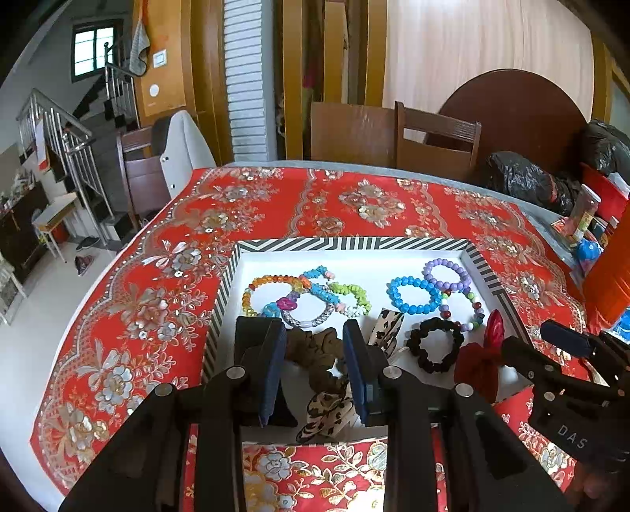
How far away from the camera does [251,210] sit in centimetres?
42.0

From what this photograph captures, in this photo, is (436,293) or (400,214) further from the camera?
(400,214)

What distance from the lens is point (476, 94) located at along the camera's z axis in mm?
711

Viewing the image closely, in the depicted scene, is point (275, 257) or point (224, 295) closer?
point (224, 295)

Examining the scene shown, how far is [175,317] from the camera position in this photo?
0.248 meters

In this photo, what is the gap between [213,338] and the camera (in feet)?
0.656

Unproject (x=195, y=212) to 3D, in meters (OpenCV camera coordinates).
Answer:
(-0.230, -0.099, 0.418)

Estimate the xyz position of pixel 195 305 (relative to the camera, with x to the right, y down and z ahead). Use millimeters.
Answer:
(-144, 48, 263)

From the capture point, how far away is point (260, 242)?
0.293m

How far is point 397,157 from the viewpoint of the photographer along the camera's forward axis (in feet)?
2.752

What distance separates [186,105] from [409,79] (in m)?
1.020

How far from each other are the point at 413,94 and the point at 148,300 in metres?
1.219

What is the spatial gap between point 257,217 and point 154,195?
791 millimetres

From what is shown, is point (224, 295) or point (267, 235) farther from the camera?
point (267, 235)

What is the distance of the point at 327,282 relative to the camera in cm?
28.7

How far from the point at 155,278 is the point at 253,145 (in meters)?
0.961

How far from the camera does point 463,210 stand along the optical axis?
0.445m

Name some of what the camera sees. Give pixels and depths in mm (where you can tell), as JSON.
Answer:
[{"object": "brown scrunchie", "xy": [315, 346], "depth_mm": 204}, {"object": "black scrunchie", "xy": [434, 351], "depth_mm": 219}, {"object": "striped-rim white tray", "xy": [354, 243], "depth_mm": 301}, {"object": "blue bead bracelet", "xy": [414, 294]}, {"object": "wooden chair", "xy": [437, 146]}, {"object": "leopard-print bow", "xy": [326, 414], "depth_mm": 136}]
